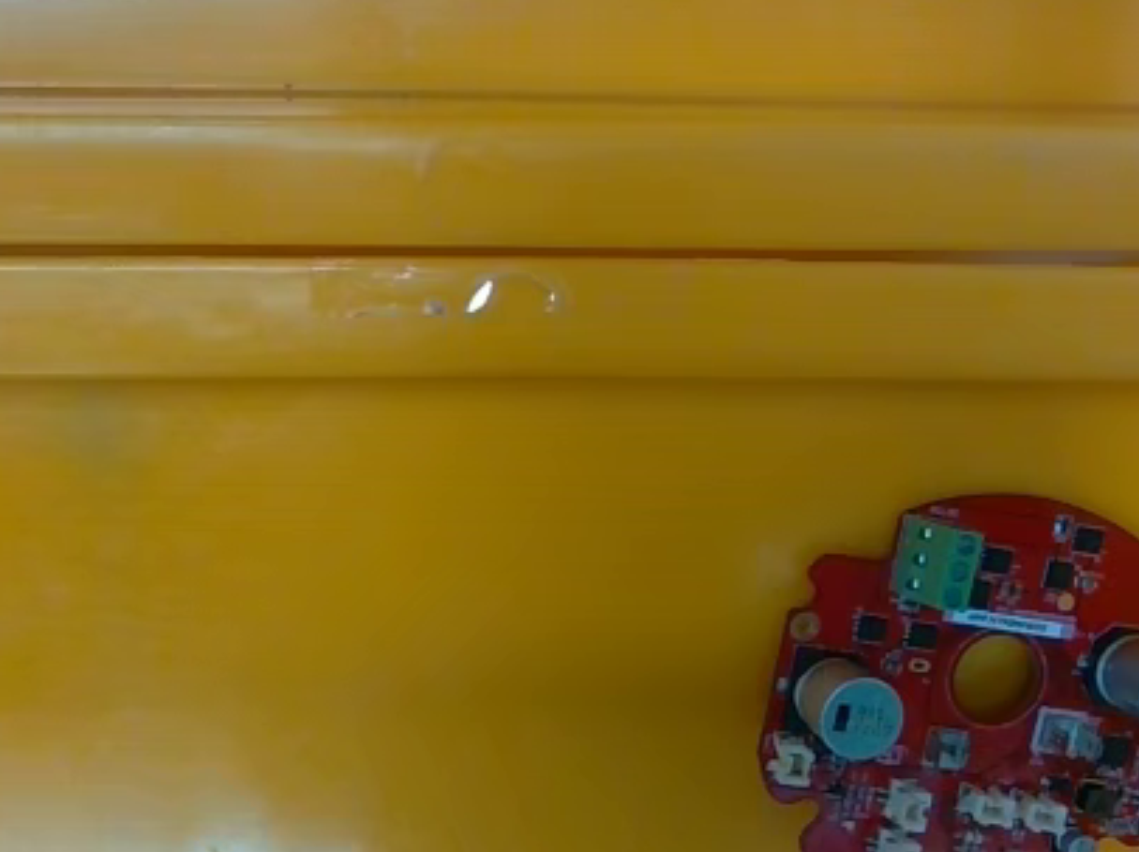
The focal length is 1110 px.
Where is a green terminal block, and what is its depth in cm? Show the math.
Pixel: (923, 563)
Edges: (894, 554), (973, 574)
Span in the image = √((973 - 894)² + (574 - 554)²) = 81 px
Real span ≈ 1.6 cm
Distance from the camera = focal length · real span / span in the image = 1110 · 1.6 / 81 = 21.9 cm
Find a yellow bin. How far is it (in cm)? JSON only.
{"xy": [338, 347], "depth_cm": 14.0}
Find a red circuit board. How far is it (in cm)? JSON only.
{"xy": [951, 819], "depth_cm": 22.5}
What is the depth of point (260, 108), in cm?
19.0
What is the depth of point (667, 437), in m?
0.213
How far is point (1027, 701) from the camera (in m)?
0.226
